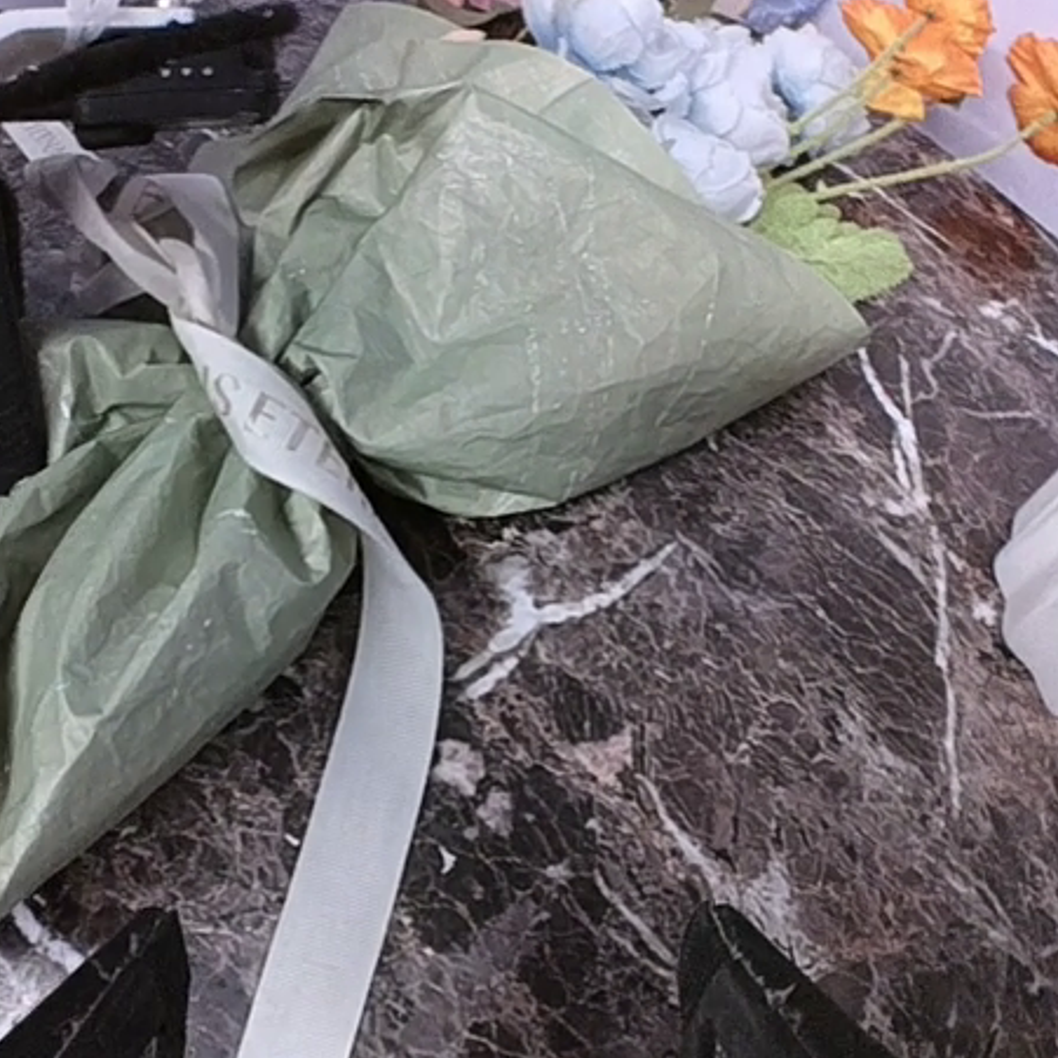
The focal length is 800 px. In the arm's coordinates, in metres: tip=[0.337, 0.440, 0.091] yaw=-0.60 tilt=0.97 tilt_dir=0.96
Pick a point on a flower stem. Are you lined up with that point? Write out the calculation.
Flower stem: at (981, 158)
Spot straight below the gripper: (433, 957)
Error right in the picture ≈ 0.263 m
Error up in the picture ≈ 0.301 m
Picture right, in the arm's axes = (cos(yaw), sin(yaw)) = (cos(-0.60), sin(-0.60)) = (0.825, -0.565)
Picture up, in the arm's axes = (-sin(yaw), cos(yaw)) = (0.565, 0.825)
Move = error right × picture right + error up × picture up = 0.263 × (0.825, -0.565) + 0.301 × (0.565, 0.825) = (0.387, 0.100) m
Goal = tip + move = (0.337, 0.440) + (0.387, 0.100) = (0.724, 0.540) m
Distance to move = √(0.387² + 0.100²) = 0.400 m
Lined up (within 0.02 m)? 0.400 ≥ 0.02, so no
